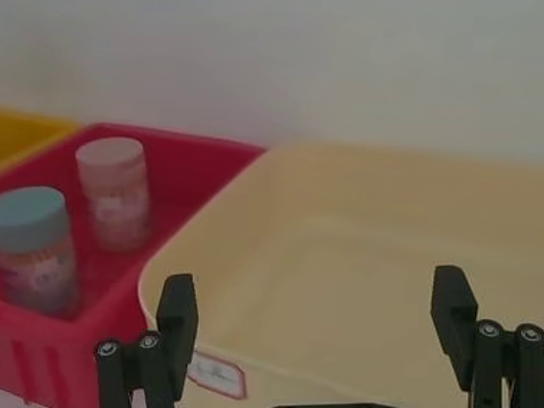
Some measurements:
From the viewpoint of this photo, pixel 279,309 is 403 mm away.
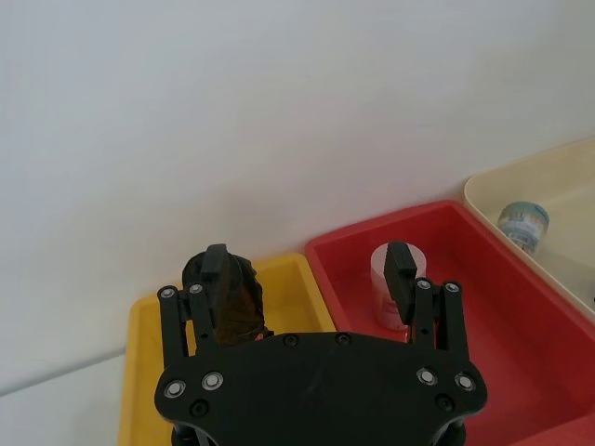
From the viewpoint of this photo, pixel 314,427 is 94 mm away.
